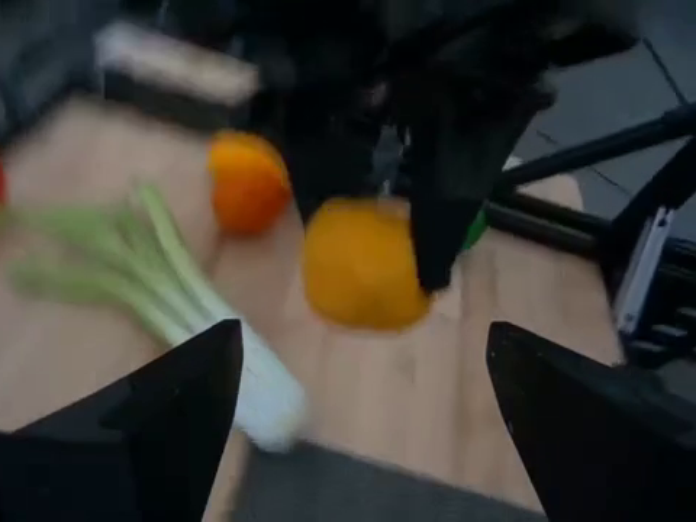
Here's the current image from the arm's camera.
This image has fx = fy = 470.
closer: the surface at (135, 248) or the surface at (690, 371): The surface at (135, 248).
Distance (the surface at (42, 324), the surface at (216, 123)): 0.34 m.
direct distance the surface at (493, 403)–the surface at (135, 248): 0.37 m.
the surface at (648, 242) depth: 0.57 m.
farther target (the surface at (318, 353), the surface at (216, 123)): The surface at (216, 123).
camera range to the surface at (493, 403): 0.46 m.
